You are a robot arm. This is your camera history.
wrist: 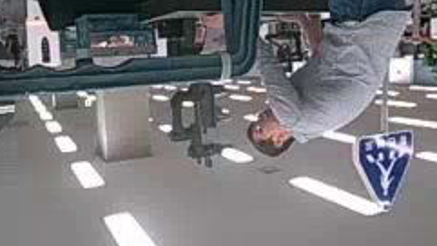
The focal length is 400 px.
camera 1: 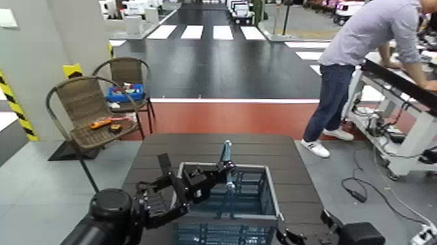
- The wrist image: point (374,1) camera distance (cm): 164
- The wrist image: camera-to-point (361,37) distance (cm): 168
